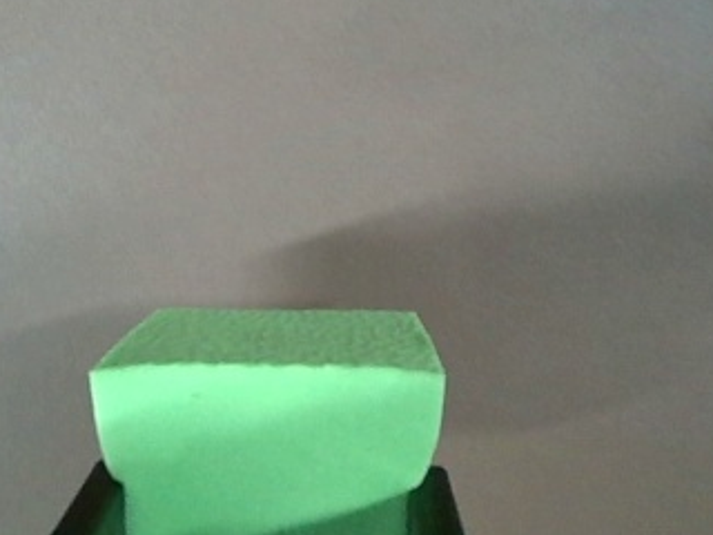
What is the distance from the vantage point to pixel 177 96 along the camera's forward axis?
0.240 meters

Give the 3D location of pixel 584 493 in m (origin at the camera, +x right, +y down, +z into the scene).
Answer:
(0.069, 0.069, 0.272)

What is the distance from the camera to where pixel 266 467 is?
14.2 cm

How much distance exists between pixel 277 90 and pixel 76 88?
0.057 m

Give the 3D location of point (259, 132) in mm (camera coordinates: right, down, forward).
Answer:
(-28, -39, 243)

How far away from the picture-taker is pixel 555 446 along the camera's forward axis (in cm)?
26.8

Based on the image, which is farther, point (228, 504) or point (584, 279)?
point (584, 279)

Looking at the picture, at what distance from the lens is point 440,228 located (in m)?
0.252

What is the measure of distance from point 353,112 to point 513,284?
6.9cm

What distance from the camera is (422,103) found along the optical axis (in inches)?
9.61

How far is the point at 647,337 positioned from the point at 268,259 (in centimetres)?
11.5

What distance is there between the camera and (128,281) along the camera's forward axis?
0.250 m

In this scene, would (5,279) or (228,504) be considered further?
(5,279)

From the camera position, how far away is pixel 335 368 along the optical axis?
0.461ft

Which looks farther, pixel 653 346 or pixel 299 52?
pixel 653 346

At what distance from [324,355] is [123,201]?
11.8 cm

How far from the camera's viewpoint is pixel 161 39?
0.775 ft

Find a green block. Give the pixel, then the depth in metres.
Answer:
(266, 524), 0.144 metres
